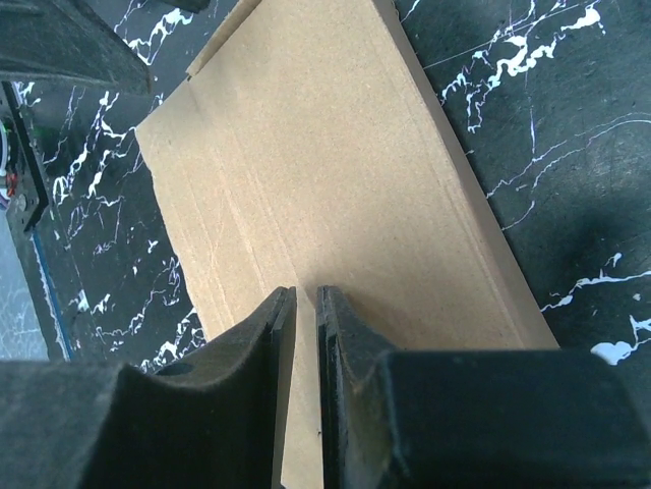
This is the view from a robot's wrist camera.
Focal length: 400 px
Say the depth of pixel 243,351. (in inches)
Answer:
~3.3 in
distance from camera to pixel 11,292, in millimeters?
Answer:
~513 mm
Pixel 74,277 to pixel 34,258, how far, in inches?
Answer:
~4.0 in
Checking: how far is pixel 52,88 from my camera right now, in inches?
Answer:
~15.7 in
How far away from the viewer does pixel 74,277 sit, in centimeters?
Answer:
~40.2 cm
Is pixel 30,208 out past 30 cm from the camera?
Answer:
yes
